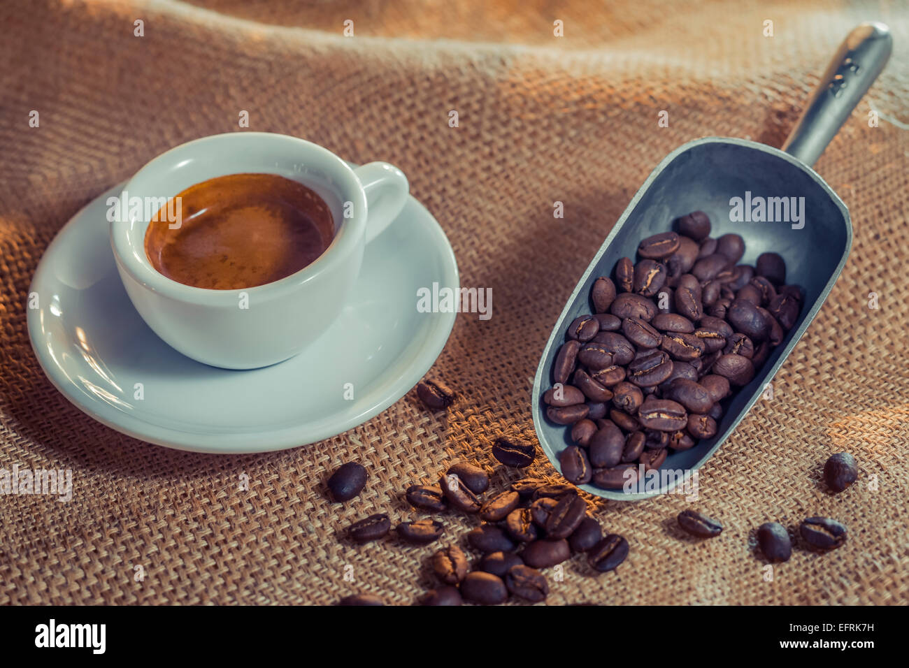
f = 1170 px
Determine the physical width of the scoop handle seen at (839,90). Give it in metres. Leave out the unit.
0.013
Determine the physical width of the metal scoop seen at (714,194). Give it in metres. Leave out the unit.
0.064
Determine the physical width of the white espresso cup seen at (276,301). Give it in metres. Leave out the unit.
0.061
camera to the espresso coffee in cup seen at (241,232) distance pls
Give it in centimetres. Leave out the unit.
32.2
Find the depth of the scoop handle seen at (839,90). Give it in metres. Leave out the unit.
0.361
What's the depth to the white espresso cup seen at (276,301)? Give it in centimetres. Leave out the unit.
29.3
